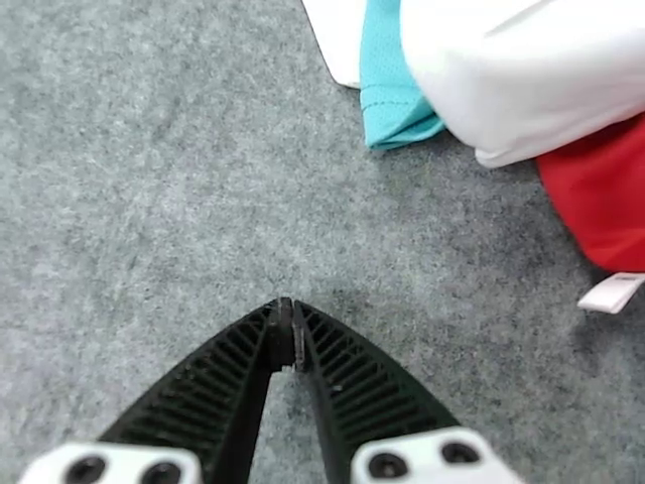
(1) What's the 3D distance the point at [149, 148] to the point at [639, 268]?
Solution: roughly 0.151 m
(2) Estimate the distance between the camera and the point at [395, 19].
Solution: roughly 0.134 m
(3) Estimate the distance between the camera and the point at [371, 107].
Solution: roughly 0.134 m
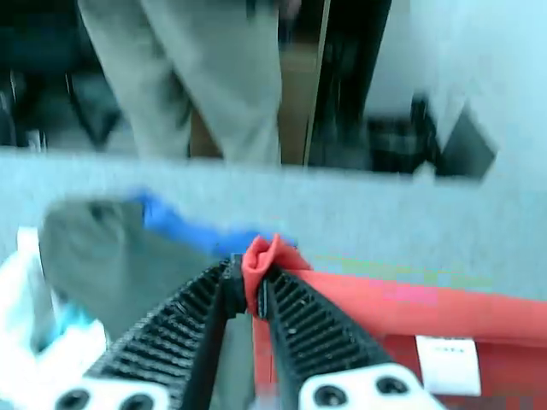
(4) What's the 3D distance the point at [331, 210] to the point at [408, 82]?
Solution: roughly 1.041 m
(5) Estimate the distance between the camera and the point at [321, 161].
Solution: roughly 1.531 m
(6) Estimate the distance between the camera and the point at [369, 271].
Solution: roughly 0.498 m
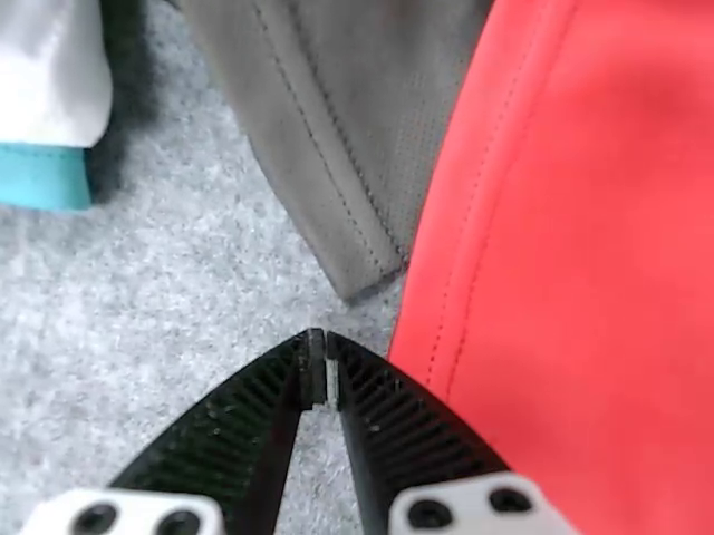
(7) What's the 3D distance the point at [46, 318] to the point at [434, 399]?
Solution: roughly 0.099 m
(8) Estimate the distance between the camera and the point at [608, 410].
Solution: roughly 0.129 m
(9) Estimate the distance between the camera and the point at [46, 318].
Solution: roughly 0.129 m
